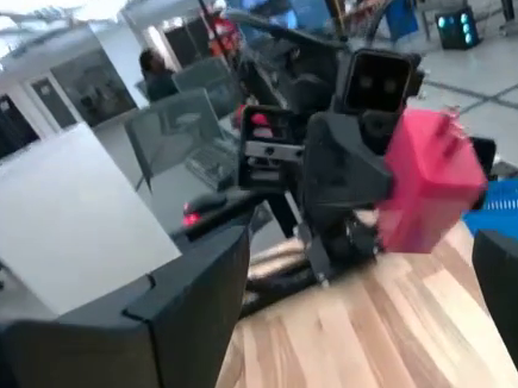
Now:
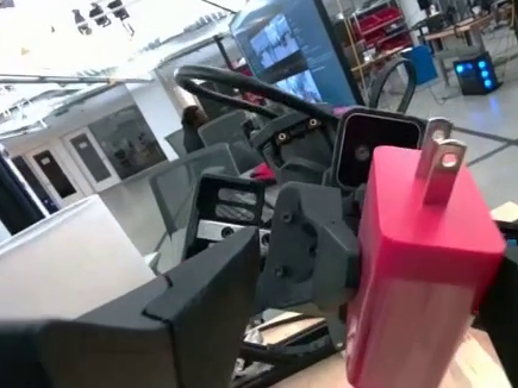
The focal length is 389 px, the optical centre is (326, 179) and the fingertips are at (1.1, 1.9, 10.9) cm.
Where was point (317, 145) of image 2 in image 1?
[323, 66]
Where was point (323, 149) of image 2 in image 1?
[328, 70]
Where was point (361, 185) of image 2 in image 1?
[367, 111]
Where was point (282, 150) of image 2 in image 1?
[295, 66]
